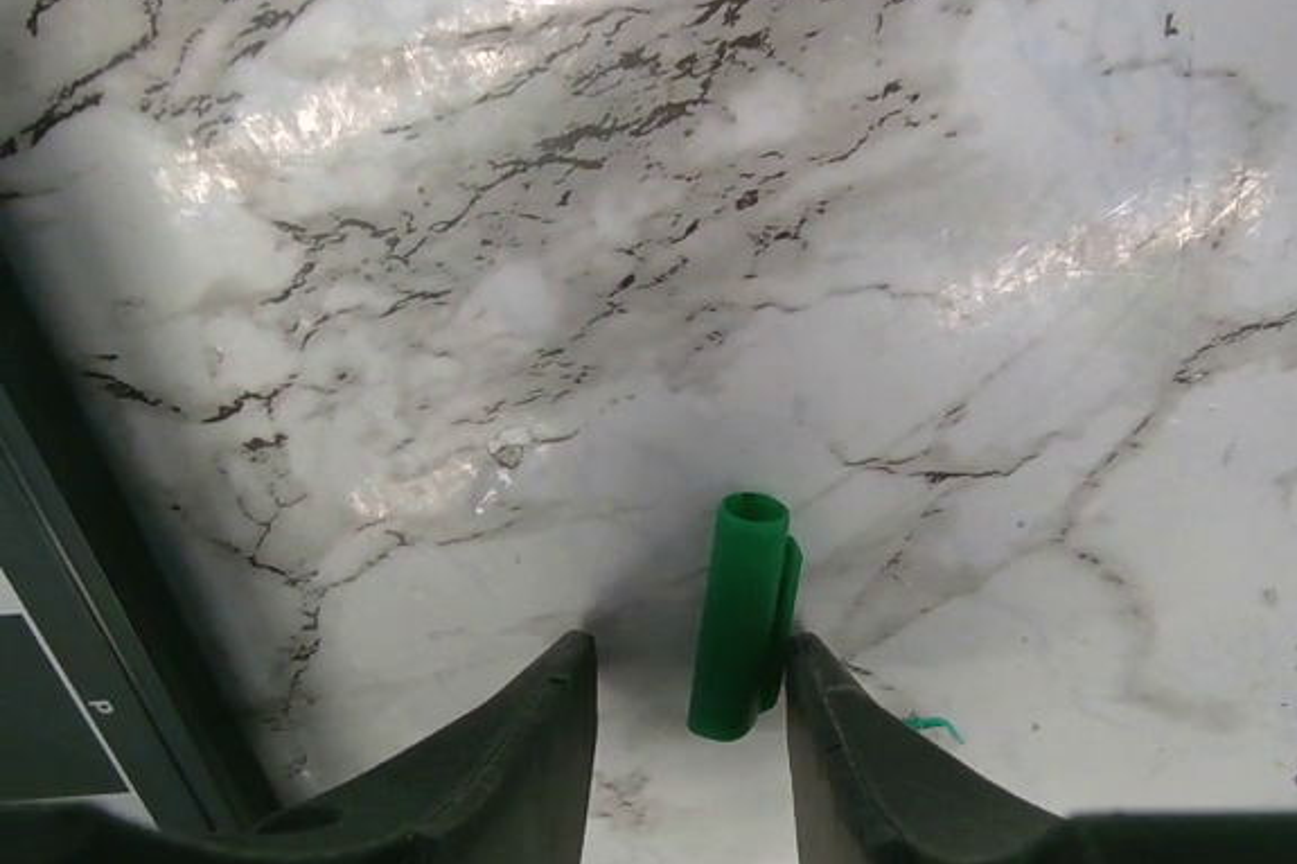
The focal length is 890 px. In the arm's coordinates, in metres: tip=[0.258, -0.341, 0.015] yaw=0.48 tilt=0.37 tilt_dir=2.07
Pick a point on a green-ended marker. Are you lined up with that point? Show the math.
Green-ended marker: pixel (754, 574)
Where the gripper would land: (690, 649)
Error right in the image ≈ 0.011 m
Error up in the image ≈ 0.018 m
Image right, in the arm's axes = (cos(yaw), sin(yaw)) = (cos(0.48), sin(0.48)) = (0.887, 0.462)
Image up, in the arm's axes = (-sin(yaw), cos(yaw)) = (-0.462, 0.887)
Move = error right × image right + error up × image up = 0.011 × (0.887, 0.462) + 0.018 × (-0.462, 0.887) = (0.001, 0.021) m
New position = tip + move = (0.258, -0.341) + (0.001, 0.021) = (0.259, -0.320) m
Length of the move = √(0.001² + 0.021²) = 0.021 m
Lined up (within 0.02 m)? 0.021 ≥ 0.02, so no
